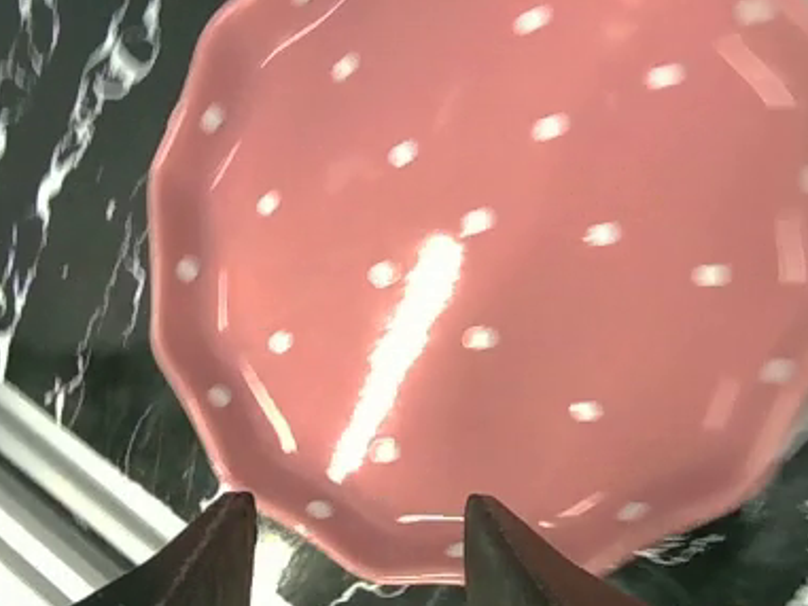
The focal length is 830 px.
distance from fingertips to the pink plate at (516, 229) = 4.4 inches
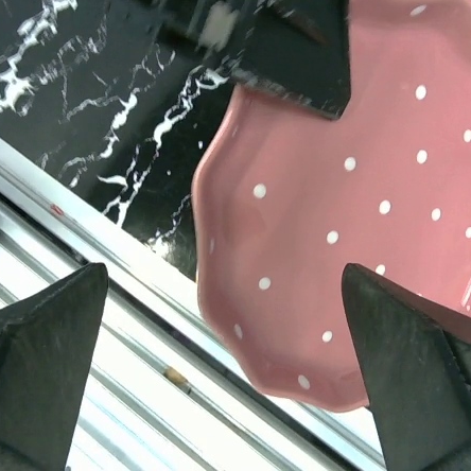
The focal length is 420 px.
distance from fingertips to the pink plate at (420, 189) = 4.7 inches
